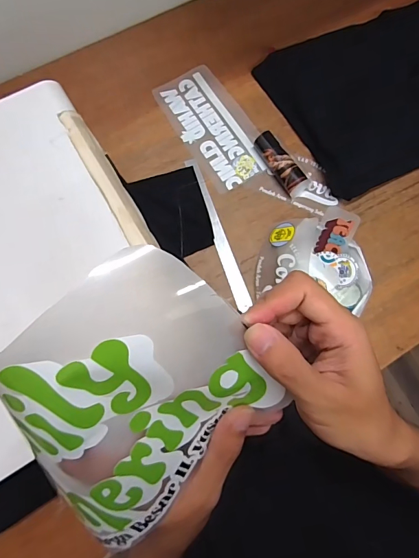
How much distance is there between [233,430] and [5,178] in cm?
53.6

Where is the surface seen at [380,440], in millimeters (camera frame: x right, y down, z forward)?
(102, 96, 230)

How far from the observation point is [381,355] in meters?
0.722

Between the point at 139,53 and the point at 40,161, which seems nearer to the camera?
the point at 40,161

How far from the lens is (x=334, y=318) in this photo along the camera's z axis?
0.704 ft

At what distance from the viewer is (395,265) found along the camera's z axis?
2.441 feet

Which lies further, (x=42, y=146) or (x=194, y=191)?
(x=194, y=191)

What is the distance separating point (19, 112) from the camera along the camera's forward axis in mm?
604

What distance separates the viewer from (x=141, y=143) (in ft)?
2.612

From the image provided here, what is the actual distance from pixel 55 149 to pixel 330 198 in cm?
51.4

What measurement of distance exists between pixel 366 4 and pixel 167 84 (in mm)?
533

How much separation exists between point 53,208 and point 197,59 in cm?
50.1

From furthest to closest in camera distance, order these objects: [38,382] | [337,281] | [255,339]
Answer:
[337,281] → [255,339] → [38,382]

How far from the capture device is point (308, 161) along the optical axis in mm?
780

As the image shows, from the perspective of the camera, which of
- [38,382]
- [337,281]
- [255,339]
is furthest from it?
[337,281]

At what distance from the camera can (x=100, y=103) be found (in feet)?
2.696

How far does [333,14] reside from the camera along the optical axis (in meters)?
0.879

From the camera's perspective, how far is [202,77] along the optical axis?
0.816 metres

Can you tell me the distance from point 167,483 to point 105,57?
2.892 feet

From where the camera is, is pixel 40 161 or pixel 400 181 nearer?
pixel 40 161

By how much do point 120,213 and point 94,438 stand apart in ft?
1.416

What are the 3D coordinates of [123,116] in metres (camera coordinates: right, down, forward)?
(-0.183, -0.349, 0.813)

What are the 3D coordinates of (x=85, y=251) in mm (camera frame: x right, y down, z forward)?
(-180, -41, 571)
